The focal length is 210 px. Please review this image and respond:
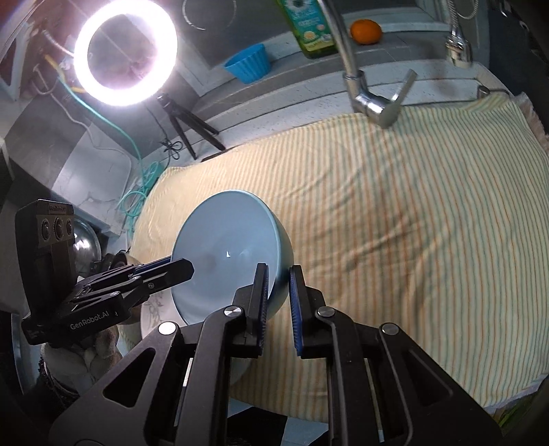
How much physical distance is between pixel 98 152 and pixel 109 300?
75.3cm

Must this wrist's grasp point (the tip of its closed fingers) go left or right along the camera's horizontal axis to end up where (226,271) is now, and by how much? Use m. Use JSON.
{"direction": "left", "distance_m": 0.043}

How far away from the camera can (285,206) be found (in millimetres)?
280

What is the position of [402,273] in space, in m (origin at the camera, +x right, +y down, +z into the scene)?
(0.127, 0.056, 0.180)

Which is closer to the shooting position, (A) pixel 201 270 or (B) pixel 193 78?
(A) pixel 201 270

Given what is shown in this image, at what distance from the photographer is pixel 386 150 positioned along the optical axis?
24.4cm

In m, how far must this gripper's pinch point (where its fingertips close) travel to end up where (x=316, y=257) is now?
0.113

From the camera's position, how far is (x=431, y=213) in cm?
18.6

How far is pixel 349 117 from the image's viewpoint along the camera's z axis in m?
0.299

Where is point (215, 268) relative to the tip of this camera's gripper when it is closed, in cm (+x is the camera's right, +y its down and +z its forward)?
(-5.3, 0.7, 4.7)

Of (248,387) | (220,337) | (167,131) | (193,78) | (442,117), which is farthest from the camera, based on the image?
(167,131)

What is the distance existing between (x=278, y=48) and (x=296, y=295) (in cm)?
57.1

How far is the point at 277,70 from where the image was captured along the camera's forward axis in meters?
0.404

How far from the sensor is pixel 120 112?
48.2cm

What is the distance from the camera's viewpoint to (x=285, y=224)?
267mm

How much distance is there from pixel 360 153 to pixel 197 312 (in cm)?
26.5

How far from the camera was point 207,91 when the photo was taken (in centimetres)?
55.1

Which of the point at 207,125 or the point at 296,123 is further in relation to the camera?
the point at 207,125

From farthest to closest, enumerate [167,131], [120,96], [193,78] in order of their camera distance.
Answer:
[167,131] → [193,78] → [120,96]

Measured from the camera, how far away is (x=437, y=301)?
5.87 inches

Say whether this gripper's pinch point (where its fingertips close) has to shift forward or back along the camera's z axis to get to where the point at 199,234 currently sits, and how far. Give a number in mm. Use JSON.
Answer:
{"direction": "forward", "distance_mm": 45}

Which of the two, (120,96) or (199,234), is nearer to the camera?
(199,234)

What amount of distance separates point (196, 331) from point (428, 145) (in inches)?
12.10

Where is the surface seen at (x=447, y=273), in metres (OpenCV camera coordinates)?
(0.172, 0.056, 0.154)

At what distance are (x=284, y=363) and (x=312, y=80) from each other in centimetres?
50.1

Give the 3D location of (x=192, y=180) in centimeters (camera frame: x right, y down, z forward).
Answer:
(-17.8, -8.0, 42.9)

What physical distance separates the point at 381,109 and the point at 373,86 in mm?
199
